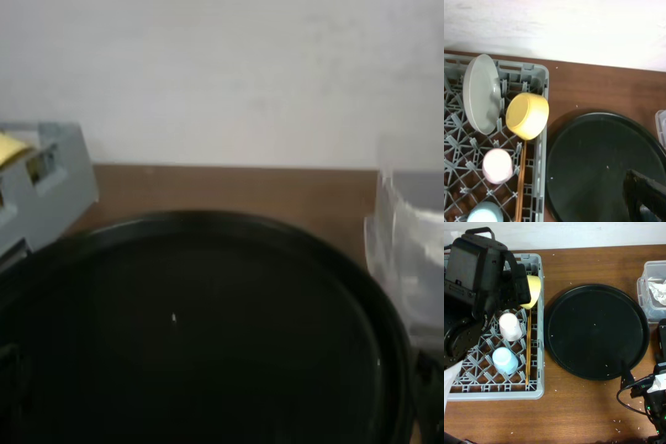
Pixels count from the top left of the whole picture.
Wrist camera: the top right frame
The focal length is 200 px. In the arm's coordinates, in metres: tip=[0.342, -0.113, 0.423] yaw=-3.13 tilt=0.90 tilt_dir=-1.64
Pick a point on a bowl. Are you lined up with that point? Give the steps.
Bowl: at (527, 115)
Going straight down, the gripper lands at: (508, 200)
Gap right in the image ≈ 0.033 m
Gap up in the image ≈ 0.173 m
Image right, in the arm's axes = (cos(yaw), sin(yaw)) = (cos(-3.13), sin(-3.13)) = (-1.000, -0.012)
Image up, in the arm's axes = (-sin(yaw), cos(yaw)) = (0.012, -1.000)
Move = gap right × image right + gap up × image up = 0.033 × (-1.000, -0.012) + 0.173 × (0.012, -1.000) = (-0.031, -0.173) m
New position = tip + move = (0.342, -0.113) + (-0.031, -0.173) = (0.311, -0.286) m
Distance to move = √((-0.031)² + (-0.173)²) = 0.176 m
Lined up (within 0.02 m)? 0.176 ≥ 0.02, so no
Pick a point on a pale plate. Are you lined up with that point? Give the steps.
Pale plate: at (482, 92)
Going straight down, the gripper lands at: (508, 200)
Gap right in the image ≈ -0.074 m
Gap up in the image ≈ 0.234 m
Image right, in the arm's axes = (cos(yaw), sin(yaw)) = (cos(-3.13), sin(-3.13)) = (-1.000, -0.012)
Image up, in the arm's axes = (-sin(yaw), cos(yaw)) = (0.012, -1.000)
Move = gap right × image right + gap up × image up = -0.074 × (-1.000, -0.012) + 0.234 × (0.012, -1.000) = (0.077, -0.233) m
New position = tip + move = (0.342, -0.113) + (0.077, -0.233) = (0.419, -0.346) m
Distance to move = √(0.077² + (-0.233)²) = 0.245 m
Lined up (within 0.02 m)? 0.245 ≥ 0.02, so no
